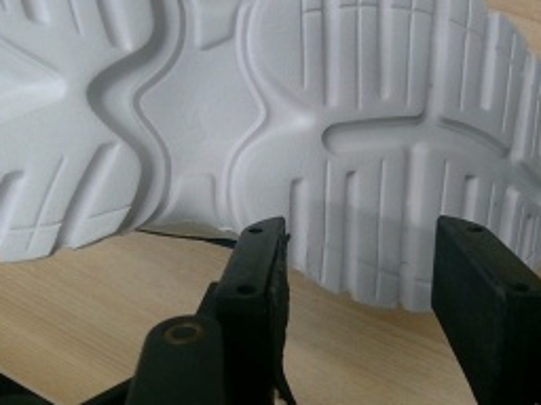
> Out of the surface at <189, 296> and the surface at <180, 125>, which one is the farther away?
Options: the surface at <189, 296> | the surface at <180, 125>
the surface at <189, 296>
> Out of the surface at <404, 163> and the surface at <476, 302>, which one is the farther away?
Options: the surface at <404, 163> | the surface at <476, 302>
the surface at <404, 163>
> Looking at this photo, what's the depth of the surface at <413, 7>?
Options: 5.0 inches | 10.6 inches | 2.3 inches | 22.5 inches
5.0 inches
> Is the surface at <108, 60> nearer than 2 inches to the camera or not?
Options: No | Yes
No
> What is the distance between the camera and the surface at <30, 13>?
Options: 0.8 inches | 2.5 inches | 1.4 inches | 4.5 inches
4.5 inches
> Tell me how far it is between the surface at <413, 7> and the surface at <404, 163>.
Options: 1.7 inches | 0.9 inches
1.7 inches
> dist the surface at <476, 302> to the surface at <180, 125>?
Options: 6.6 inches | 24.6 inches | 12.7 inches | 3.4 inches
3.4 inches
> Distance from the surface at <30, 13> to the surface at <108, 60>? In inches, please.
0.8 inches.
